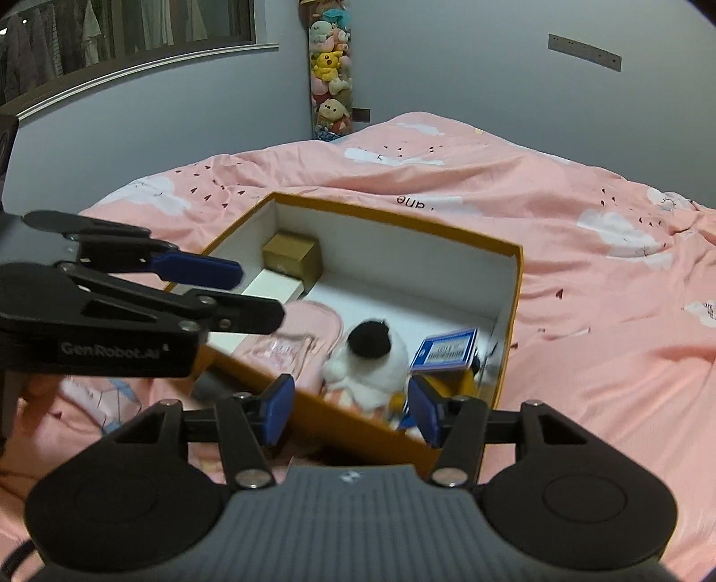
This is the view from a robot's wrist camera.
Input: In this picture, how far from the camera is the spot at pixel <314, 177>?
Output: Approximately 59.1 centimeters.
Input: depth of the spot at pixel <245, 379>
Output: Approximately 24.2 centimeters.
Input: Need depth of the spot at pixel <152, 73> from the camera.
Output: Approximately 96.5 centimeters.
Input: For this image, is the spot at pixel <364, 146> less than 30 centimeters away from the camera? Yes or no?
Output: No.
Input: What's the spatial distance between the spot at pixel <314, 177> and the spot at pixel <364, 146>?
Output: Approximately 27.3 centimeters.
